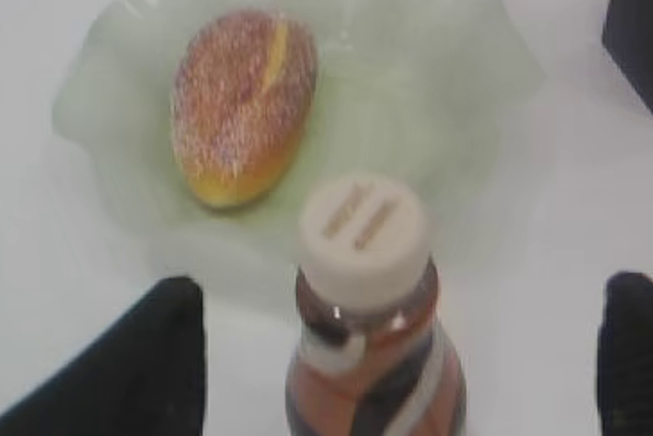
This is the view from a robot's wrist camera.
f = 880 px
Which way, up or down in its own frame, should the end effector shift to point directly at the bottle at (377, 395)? Down.
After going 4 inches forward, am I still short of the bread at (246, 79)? Yes.
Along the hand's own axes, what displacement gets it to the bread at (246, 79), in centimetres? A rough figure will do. 7 centimetres left, 6 centimetres down, 27 centimetres forward.
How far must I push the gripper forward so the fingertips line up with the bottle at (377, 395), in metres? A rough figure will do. 0.09 metres.
